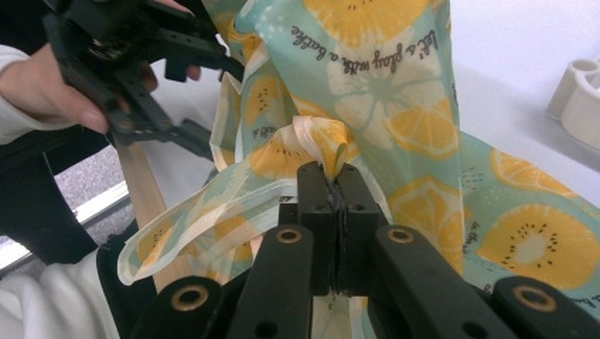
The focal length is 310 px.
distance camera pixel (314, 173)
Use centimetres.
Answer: It's roughly 10.1 centimetres from the lens.
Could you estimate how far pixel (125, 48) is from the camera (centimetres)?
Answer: It's about 19.9 centimetres away.
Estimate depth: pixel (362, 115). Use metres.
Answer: Roughly 0.112 metres.
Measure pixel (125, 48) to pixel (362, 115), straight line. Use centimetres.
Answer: ~17.3 centimetres
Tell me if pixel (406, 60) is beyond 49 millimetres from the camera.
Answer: Yes.
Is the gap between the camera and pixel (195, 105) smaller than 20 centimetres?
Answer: No.
